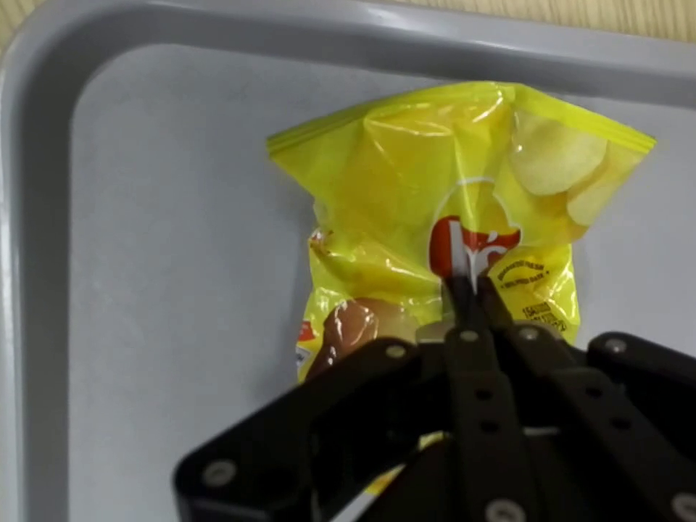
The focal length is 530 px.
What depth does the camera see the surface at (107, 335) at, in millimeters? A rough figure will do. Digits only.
213
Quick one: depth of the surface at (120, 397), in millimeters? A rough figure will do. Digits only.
219
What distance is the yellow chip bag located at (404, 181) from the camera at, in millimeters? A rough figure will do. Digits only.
163
